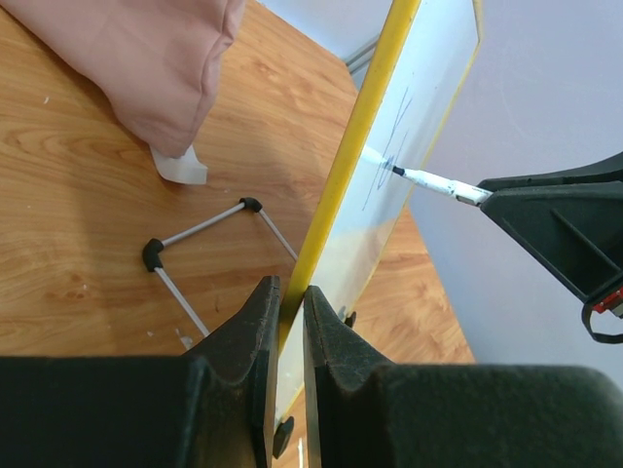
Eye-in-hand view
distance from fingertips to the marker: 12.3 cm.
